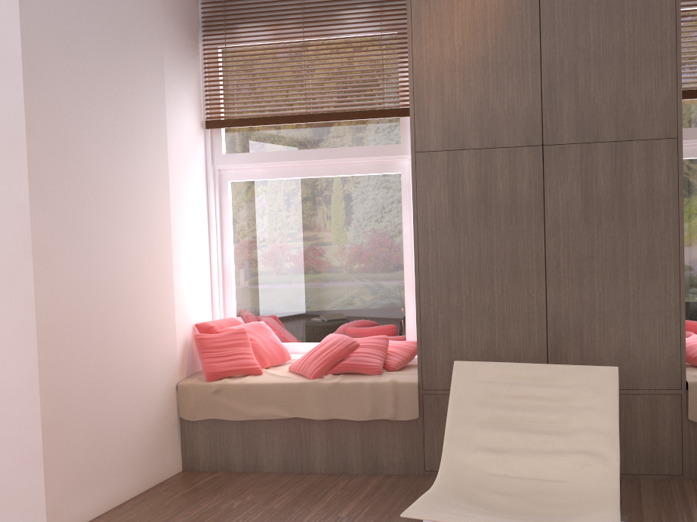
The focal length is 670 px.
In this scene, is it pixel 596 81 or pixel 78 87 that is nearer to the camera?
pixel 78 87

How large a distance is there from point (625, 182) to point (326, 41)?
2098 millimetres

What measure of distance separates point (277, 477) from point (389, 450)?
0.65m

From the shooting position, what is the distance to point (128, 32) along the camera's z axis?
3622 millimetres

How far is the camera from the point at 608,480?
2.52 metres

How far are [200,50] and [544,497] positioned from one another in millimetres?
3464

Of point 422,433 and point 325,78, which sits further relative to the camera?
point 325,78

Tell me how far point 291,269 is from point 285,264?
0.05 metres

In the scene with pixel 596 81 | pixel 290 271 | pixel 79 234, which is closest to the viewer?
pixel 79 234

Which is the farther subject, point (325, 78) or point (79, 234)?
point (325, 78)

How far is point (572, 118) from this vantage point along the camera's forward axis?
11.6ft

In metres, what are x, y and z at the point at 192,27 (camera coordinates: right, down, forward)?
(-1.00, -1.51, 4.35)

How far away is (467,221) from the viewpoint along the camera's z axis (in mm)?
3648

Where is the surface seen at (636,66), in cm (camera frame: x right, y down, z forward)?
(150, -101, 349)

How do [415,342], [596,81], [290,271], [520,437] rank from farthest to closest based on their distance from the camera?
1. [290,271]
2. [415,342]
3. [596,81]
4. [520,437]

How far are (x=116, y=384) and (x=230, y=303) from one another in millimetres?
1259

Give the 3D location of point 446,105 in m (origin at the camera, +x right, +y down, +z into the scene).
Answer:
(0.53, -0.84, 3.65)

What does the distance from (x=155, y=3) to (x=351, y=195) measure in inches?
64.8

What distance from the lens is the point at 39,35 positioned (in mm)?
3065

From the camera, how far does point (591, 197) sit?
3541 millimetres

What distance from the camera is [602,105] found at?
139 inches

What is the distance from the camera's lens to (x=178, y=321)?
13.0 feet

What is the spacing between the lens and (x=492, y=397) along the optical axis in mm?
2899
